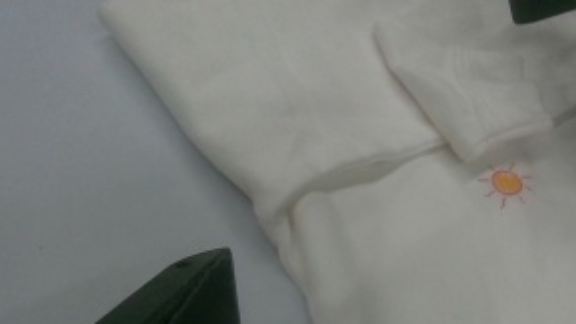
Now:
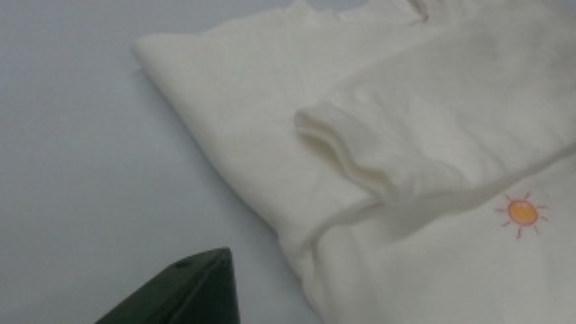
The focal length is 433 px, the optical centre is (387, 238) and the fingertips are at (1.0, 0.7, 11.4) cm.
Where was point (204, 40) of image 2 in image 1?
[174, 5]
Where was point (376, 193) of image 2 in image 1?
[355, 158]
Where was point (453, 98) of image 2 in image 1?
[437, 66]
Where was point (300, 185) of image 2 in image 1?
[276, 150]
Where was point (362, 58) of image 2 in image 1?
[342, 24]
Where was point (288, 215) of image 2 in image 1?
[263, 181]
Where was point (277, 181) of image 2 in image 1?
[251, 146]
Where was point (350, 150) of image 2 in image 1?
[329, 114]
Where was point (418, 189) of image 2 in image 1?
[398, 156]
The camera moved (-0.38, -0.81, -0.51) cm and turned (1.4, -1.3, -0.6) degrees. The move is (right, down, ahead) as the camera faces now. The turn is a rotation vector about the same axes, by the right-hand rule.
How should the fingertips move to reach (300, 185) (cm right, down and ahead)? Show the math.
Same point in image 1: (276, 150)
Lens distortion: small
With the camera's turn undone = (276, 150) rotated by (-1.4, 1.3, 0.6) degrees = (288, 160)
Parallax in y = 160 - 185 = -25 px
Pixels from centre = 160 - 238 = -78 px
Depth = (focal length * move down - pixels from centre * move ahead) / parallax = (433 * (-0.81) - (-78) * (-0.51)) / (-25) = (-350.73 - 39.78) / (-25) = -390.51 / (-25) = 15.6 cm
Right of the camera = (x - centre x) * depth / focal length = (300 - 387) * 15.6 / 433 = -3.1 cm
Down from the camera = (y - centre y) * depth / focal length = (185 - 238) * 15.6 / 433 = -1.9 cm
From the fingertips = (right, down, depth) - fingertips = (-3.1, -1.9, 15.6) - (1.0, 0.7, 11.4) = (-4.1, -2.6, 4.2) cm
Would closing now pinch that exact spot? no
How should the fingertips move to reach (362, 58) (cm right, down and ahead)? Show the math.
Same point in image 1: (342, 24)
Lens distortion: small
With the camera's turn undone = (342, 24) rotated by (-1.4, 1.3, 0.6) degrees = (355, 37)
Parallax in y = 37 - 58 = -21 px
Pixels from centre = 37 - 238 = -201 px
Depth = (focal length * move down - pixels from centre * move ahead) / parallax = (433 * (-0.81) - (-201) * (-0.51)) / (-21) = (-350.73 - 102.51) / (-21) = -453.24 / (-21) = 21.6 cm
Right of the camera = (x - centre x) * depth / focal length = (362 - 387) * 21.6 / 433 = -1.2 cm
Down from the camera = (y - centre y) * depth / focal length = (58 - 238) * 21.6 / 433 = -9.0 cm
From the fingertips = (right, down, depth) - fingertips = (-1.2, -9.0, 21.6) - (1.0, 0.7, 11.4) = (-2.2, -9.7, 10.2) cm
Would closing now pinch that exact spot? no
